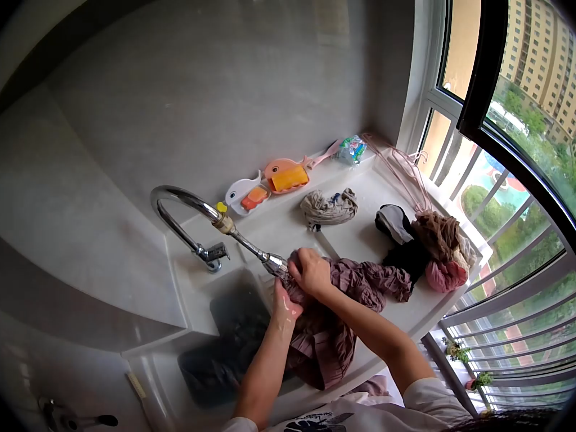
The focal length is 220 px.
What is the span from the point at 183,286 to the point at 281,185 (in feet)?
1.430

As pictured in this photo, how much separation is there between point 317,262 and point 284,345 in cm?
20.9

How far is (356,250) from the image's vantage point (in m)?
0.615

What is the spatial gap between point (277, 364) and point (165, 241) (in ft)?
1.736

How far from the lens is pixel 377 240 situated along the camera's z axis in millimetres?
608

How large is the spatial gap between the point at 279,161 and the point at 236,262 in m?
0.350

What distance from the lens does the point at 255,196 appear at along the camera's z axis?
67.9 centimetres

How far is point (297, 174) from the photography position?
680 millimetres

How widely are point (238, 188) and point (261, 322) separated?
0.431 meters

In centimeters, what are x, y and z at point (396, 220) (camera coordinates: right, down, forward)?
(30.2, 1.4, 56.4)

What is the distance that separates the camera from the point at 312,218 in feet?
2.192

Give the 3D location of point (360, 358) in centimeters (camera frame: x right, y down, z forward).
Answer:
(18.2, 35.5, 44.9)

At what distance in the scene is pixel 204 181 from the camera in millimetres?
619

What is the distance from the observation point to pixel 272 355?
41.7 centimetres

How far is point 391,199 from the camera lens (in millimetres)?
696

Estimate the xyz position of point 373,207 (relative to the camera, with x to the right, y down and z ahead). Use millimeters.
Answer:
(279, -28, 684)

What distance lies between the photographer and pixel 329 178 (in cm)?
72.1

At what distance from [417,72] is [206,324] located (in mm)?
1035
